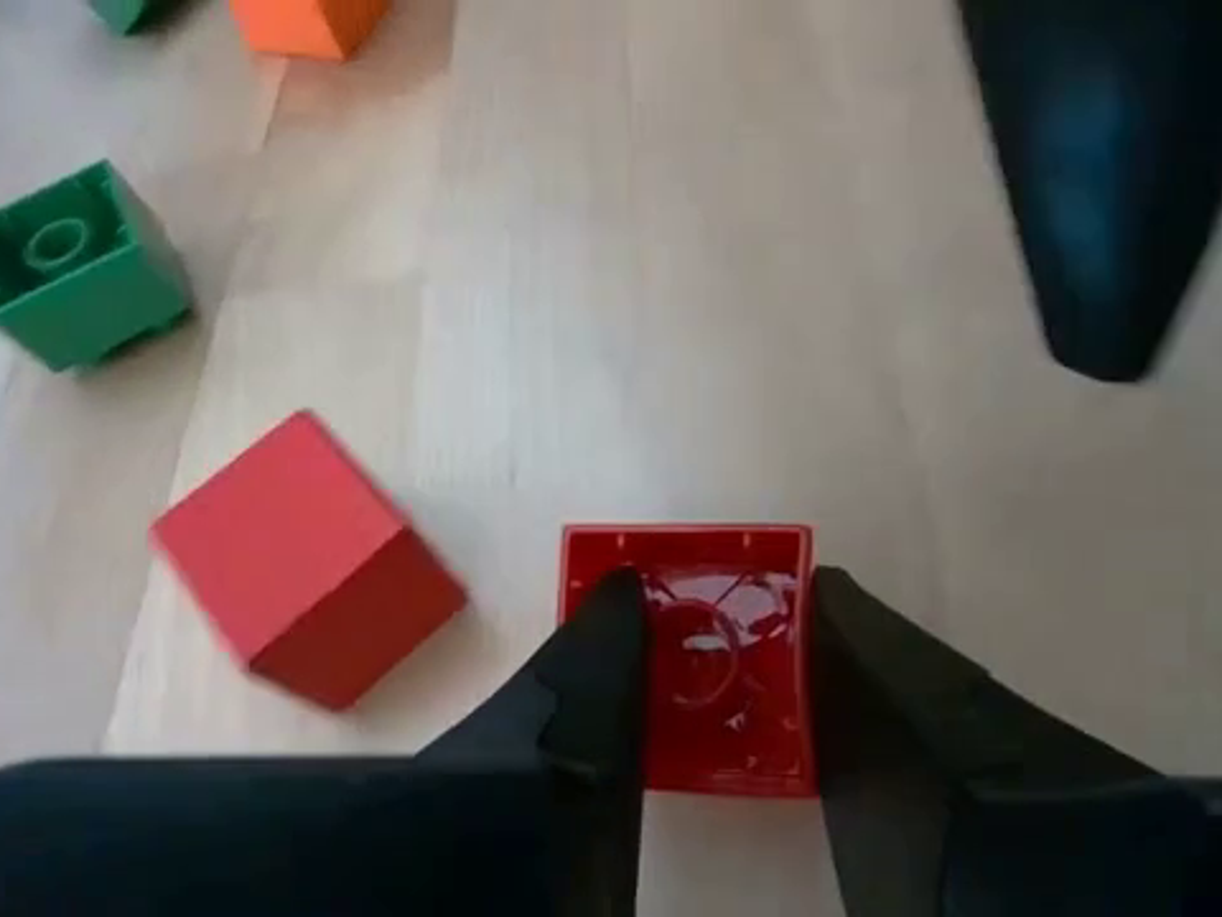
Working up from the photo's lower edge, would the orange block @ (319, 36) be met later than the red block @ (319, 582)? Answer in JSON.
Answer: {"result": "yes"}
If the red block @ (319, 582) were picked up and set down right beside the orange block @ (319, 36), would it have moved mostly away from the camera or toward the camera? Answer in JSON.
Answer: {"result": "away from the camera"}
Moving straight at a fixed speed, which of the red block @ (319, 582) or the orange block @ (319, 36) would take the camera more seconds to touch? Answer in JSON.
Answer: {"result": "the orange block"}
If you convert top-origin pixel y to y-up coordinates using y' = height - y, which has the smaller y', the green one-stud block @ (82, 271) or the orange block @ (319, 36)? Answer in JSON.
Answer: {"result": "the green one-stud block"}
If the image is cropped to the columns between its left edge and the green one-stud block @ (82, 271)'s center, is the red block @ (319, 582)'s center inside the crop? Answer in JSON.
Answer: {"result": "no"}
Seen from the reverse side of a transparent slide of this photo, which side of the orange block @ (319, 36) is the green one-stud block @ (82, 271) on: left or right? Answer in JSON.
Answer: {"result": "right"}
